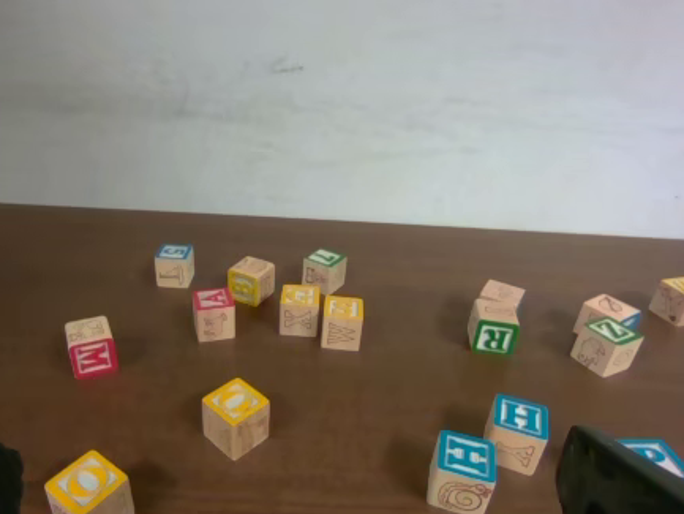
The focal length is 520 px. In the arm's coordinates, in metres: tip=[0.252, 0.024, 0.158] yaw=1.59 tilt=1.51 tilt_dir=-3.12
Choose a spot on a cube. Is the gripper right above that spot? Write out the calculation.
Cube: pixel (89, 492)
Spot straight below the gripper: below the picture
Error right in the picture ≈ -0.086 m
Error up in the picture ≈ 0.101 m
Picture right, in the arm's axes = (cos(yaw), sin(yaw)) = (cos(1.59), sin(1.59)) = (-0.019, 1.000)
Picture up, in the arm's axes = (-sin(yaw), cos(yaw)) = (-1.000, -0.019)
Move = error right · picture right + error up · picture up = -0.086 · (-0.019, 1.000) + 0.101 · (-1.000, -0.019) = (-0.099, -0.088) m
Target = tip + move = (0.252, 0.024) + (-0.099, -0.088) = (0.153, -0.064) m
Length of the move = √((-0.099)² + (-0.088)²) = 0.132 m
Lined up (within 0.02 m)? 0.132 ≥ 0.02, so no
